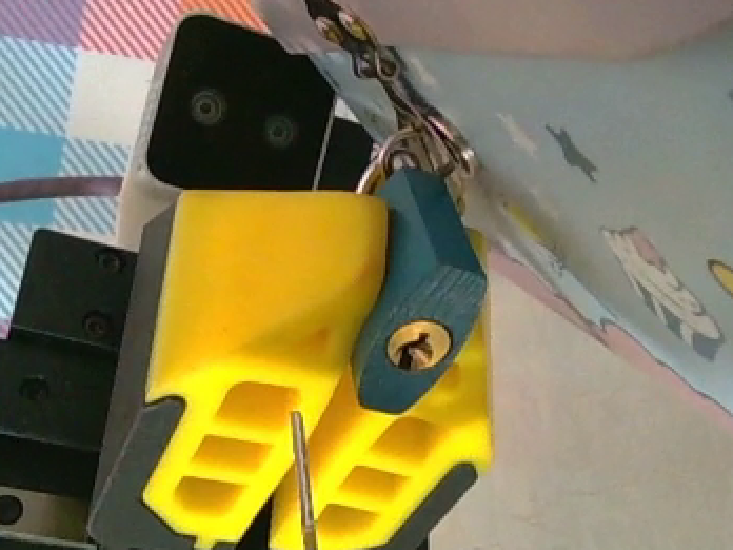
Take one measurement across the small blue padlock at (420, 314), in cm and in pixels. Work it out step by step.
Real size ~ 3.3 cm
Edges: (404, 410), (443, 177)
Size in the image = sqrt((443 - 404)**2 + (410 - 177)**2) = 236 px
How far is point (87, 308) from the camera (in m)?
0.172
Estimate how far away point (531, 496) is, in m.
0.322
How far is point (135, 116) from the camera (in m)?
0.789
